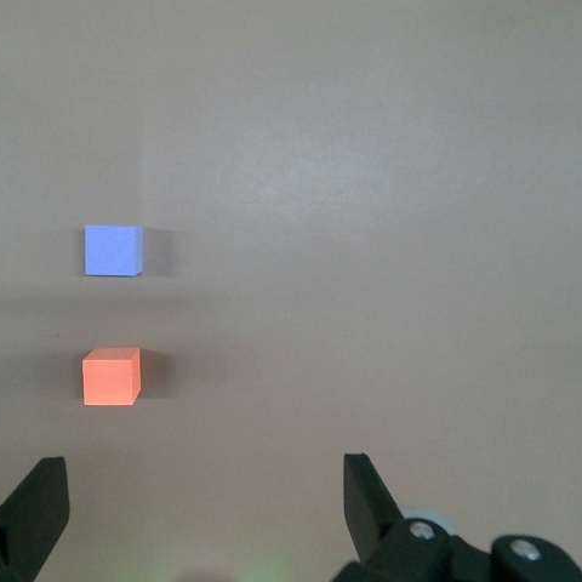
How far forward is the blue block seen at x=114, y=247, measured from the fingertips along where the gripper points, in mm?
Around 422 millimeters.
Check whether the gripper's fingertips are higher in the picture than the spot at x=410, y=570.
Yes.
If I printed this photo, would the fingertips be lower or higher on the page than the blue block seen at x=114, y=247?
Lower.
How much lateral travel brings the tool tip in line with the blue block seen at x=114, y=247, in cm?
13.5 centimeters to the left.
